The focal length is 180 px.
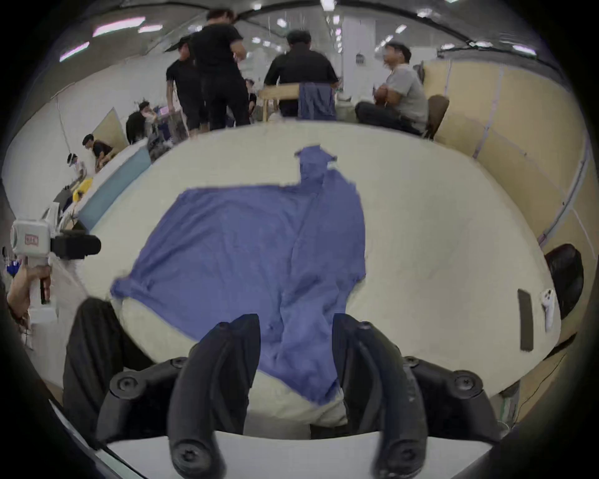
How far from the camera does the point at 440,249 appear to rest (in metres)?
0.30

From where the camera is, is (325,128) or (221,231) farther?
(325,128)

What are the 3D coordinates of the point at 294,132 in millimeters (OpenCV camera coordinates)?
(-26, -526, 760)

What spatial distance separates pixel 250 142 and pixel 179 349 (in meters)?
0.80

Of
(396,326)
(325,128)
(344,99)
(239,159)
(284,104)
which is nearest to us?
(396,326)

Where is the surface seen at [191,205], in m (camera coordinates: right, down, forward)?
(-0.309, -0.099, 0.441)

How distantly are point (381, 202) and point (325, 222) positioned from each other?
0.16 meters

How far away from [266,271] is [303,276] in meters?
0.06

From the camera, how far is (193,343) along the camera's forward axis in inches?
8.68

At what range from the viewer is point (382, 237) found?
328 millimetres

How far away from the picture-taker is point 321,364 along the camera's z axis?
0.20 meters

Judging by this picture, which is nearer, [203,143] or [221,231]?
[221,231]

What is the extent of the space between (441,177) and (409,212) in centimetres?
30.8

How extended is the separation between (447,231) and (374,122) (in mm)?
1096

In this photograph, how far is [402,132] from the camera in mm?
999

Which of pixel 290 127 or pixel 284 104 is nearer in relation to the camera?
pixel 290 127

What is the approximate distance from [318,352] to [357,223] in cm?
24.6

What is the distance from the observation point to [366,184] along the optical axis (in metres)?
0.44

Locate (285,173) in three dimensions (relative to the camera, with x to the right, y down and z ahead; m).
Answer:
(-0.043, -0.198, 0.500)

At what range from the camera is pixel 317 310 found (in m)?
0.24

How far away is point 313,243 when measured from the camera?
320mm

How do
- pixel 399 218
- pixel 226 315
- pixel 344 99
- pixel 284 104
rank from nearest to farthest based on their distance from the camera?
pixel 226 315, pixel 399 218, pixel 284 104, pixel 344 99

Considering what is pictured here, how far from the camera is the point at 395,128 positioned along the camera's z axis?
0.99 meters
